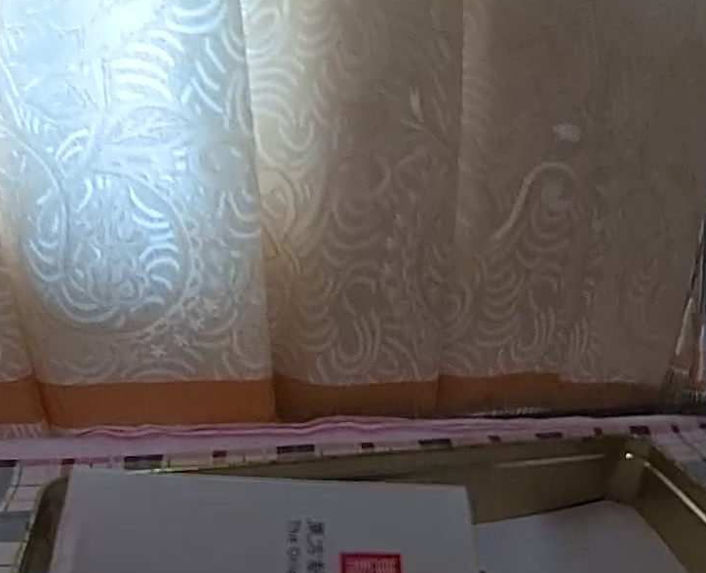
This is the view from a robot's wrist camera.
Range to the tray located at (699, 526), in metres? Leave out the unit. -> 0.231
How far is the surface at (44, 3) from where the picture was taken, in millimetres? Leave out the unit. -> 247
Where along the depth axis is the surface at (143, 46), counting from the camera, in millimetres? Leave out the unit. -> 263
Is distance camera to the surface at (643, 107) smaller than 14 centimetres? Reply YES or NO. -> NO
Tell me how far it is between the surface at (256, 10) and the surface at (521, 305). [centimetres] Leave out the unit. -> 23.4
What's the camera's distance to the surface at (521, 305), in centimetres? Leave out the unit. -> 37.3
